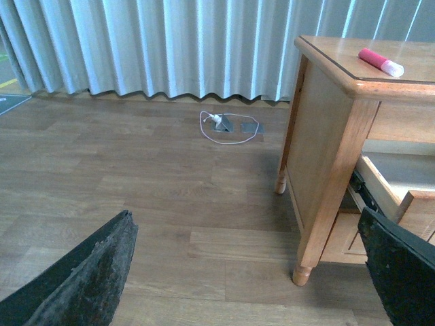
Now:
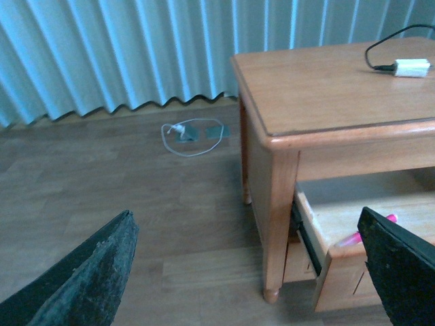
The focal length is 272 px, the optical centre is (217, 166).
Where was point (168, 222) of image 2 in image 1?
[199, 197]
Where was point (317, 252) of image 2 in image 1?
[384, 205]
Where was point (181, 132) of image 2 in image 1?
[217, 122]
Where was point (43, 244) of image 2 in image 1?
[74, 196]
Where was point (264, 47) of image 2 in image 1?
hidden
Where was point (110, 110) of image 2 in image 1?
[149, 94]
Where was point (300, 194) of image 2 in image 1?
[364, 157]
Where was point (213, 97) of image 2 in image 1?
[251, 98]
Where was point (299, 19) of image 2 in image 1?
[350, 32]
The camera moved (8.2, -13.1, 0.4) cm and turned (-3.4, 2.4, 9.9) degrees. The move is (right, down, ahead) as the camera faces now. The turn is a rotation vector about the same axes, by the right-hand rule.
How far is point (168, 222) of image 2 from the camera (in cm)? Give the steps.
In image 1: (199, 197)
Lens distortion: small
Without the rotation = (199, 197) rotated by (3.4, -2.4, -9.9) degrees = (192, 184)
Shift in y = 184 - 222 = -38 px
Pixels from centre = 184 - 166 = 18 px
Depth = (focal length × move down - pixels from centre × move ahead) / shift = (272 × (-13.1) - 18 × 0.4) / (-38) = (-3563.2 - 7.2) / (-38) = -3570.4 / (-38) = 94.0 cm
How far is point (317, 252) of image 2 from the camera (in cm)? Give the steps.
In image 1: (384, 205)
Lens distortion: small
Without the rotation = (384, 205) rotated by (3.4, -2.4, -9.9) degrees = (371, 161)
Shift in y = 161 - 252 = -91 px
Pixels from centre = 161 - 166 = -5 px
Depth = (focal length × move down - pixels from centre × move ahead) / shift = (272 × (-13.1) - (-5) × 0.4) / (-91) = (-3563.2 - (-2)) / (-91) = -3561.2 / (-91) = 39.1 cm
